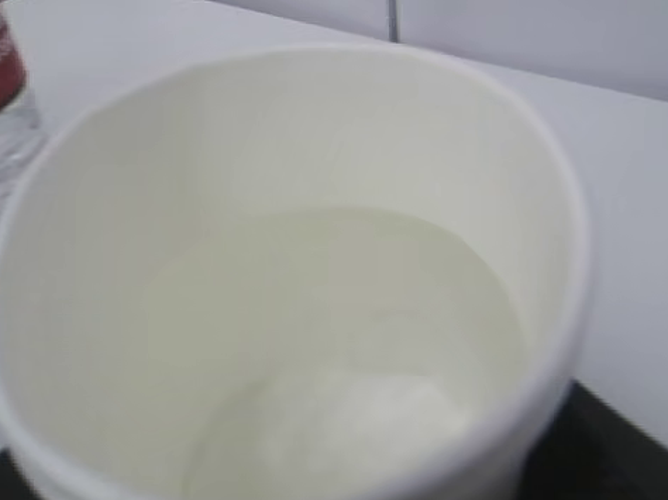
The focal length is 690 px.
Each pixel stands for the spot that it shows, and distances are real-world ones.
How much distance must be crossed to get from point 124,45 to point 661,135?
376mm

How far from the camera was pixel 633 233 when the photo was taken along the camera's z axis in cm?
25.4

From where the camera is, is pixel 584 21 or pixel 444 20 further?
pixel 444 20

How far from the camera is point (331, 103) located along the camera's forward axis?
0.115m

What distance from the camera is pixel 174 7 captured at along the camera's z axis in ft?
1.828

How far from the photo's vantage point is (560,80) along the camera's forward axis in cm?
35.3

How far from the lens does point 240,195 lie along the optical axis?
0.126 metres

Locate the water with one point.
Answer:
[329, 334]

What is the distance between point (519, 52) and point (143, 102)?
1.042ft

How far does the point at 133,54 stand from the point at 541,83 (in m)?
0.289

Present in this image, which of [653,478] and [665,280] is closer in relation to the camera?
[653,478]

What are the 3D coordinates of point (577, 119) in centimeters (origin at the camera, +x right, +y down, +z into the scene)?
(11.3, -6.1, 32.1)

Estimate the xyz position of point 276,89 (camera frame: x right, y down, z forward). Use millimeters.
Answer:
(-9, -27, 114)

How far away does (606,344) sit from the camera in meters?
0.217

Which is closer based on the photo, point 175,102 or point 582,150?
point 175,102

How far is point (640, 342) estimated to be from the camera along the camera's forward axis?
8.47 inches

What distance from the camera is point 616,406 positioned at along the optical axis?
7.86 inches

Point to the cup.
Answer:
(288, 334)

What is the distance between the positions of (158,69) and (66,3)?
22.1 cm
